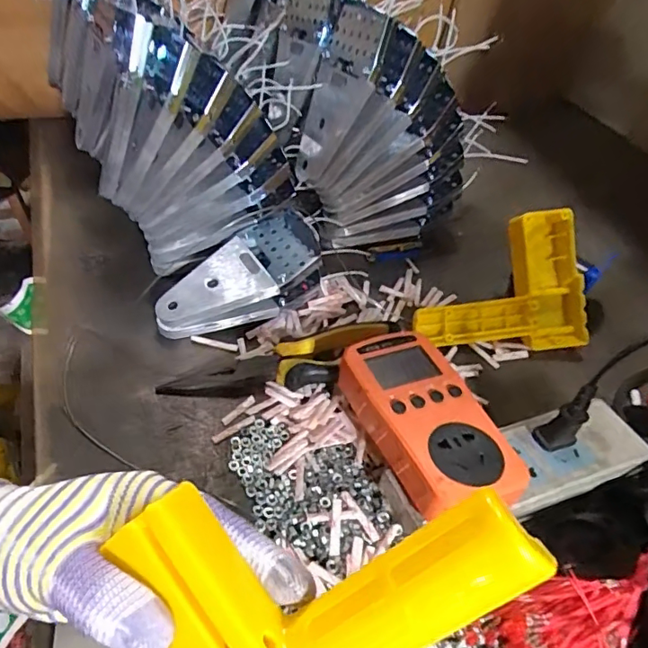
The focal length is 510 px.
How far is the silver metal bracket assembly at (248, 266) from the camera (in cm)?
42.8
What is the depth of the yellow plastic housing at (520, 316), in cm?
43.9
